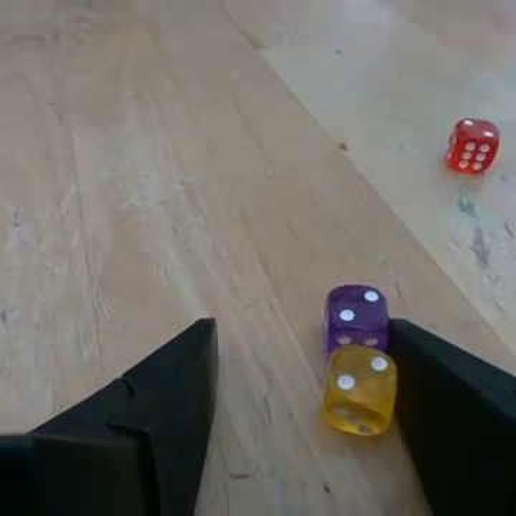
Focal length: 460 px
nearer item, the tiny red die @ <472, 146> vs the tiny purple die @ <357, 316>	The tiny purple die
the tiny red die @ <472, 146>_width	1.5 centimetres
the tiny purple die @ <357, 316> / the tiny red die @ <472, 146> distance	8.4 centimetres
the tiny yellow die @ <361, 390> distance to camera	8.9 centimetres
